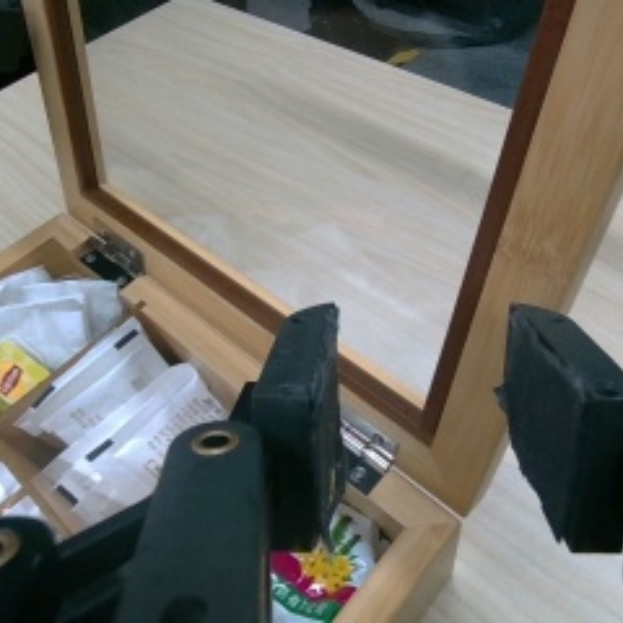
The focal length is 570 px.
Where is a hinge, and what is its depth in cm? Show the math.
Pixel: (112, 258)
Endpoints: (104, 278), (124, 239)
Size in the image = sqrt((124 - 104)**2 + (278 - 239)**2) = 44 px
Physical size ~ 1.9 cm
Depth = focal length * physical size / size in the image = 570 * 1.9 / 44 = 24.6 cm
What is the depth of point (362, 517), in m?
0.185
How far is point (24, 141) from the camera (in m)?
0.432
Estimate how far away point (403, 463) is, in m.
0.178
